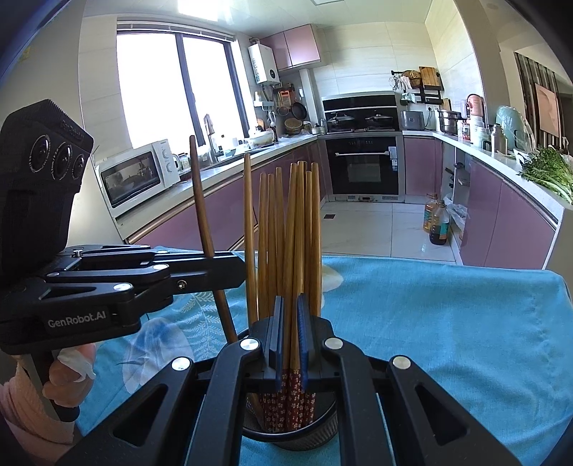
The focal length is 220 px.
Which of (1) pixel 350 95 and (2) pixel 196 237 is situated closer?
(2) pixel 196 237

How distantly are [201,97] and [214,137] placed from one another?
53.5cm

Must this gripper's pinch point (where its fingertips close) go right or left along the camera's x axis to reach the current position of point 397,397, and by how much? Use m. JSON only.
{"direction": "right", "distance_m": 0.033}

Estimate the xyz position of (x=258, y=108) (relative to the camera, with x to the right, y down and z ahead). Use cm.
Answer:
(-32.7, -150.0, 201.0)

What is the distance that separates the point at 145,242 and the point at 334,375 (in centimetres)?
77.9

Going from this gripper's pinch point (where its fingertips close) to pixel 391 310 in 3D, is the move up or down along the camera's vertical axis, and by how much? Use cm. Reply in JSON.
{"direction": "down", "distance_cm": 3.8}

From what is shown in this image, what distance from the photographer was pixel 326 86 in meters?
2.16

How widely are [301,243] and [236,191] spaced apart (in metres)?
1.05

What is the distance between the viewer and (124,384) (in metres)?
0.19

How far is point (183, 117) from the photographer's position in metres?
1.40

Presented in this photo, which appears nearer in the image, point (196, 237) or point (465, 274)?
point (465, 274)

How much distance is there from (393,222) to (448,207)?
58.9 centimetres

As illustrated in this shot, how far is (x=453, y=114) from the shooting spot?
118.0cm

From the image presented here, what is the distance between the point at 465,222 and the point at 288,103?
2.37m

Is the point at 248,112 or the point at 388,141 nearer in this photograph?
the point at 388,141

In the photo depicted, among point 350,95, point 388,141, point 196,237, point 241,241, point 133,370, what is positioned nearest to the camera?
point 133,370

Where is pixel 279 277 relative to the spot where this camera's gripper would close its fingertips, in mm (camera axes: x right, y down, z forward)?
(-6, -19, 4)

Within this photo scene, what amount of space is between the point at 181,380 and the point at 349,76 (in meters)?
2.95

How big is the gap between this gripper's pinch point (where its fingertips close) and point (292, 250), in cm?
3.5

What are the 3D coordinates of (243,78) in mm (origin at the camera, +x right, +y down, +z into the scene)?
(-479, -1815, 1811)

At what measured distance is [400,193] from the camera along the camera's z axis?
2065mm

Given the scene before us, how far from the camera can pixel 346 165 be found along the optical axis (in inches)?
85.45

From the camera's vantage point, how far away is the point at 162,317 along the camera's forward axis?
30.5cm

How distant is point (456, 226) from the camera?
124.4cm

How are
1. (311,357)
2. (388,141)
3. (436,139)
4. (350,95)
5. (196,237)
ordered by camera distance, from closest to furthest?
(311,357) < (196,237) < (436,139) < (388,141) < (350,95)

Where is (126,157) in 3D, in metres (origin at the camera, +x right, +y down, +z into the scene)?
(-0.680, -0.378, 0.679)

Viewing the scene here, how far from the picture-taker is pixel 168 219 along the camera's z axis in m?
0.74
